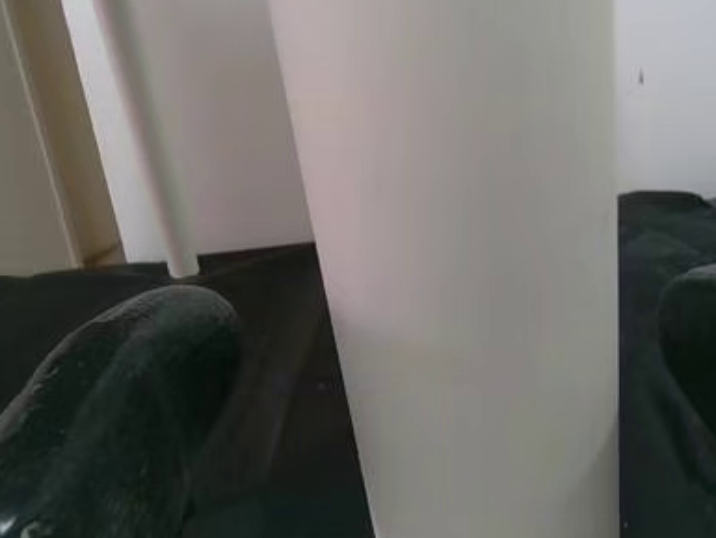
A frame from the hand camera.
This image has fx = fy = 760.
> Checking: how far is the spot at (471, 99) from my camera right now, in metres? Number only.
0.070
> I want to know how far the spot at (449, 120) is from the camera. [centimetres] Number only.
7.1
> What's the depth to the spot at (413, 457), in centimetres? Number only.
9.1
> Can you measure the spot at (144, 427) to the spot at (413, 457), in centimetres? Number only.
3.3
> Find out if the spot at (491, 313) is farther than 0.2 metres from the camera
no
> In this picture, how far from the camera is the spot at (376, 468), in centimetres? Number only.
9.8
